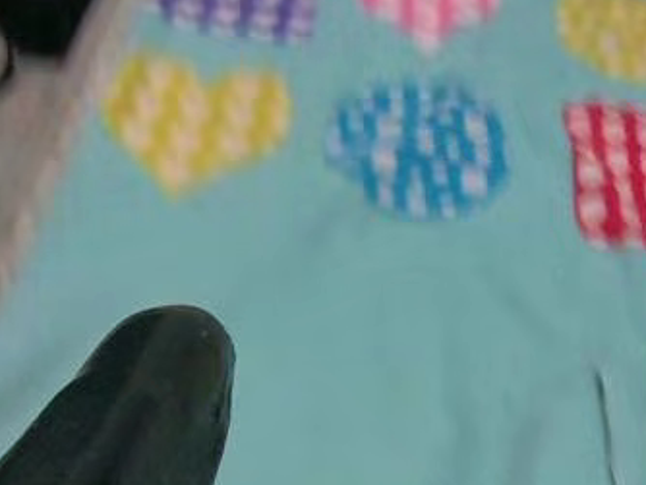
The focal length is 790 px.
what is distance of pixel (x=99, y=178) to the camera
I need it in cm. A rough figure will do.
~52 centimeters
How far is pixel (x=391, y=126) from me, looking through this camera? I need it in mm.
~562 millimeters
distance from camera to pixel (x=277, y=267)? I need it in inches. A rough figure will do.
~19 inches
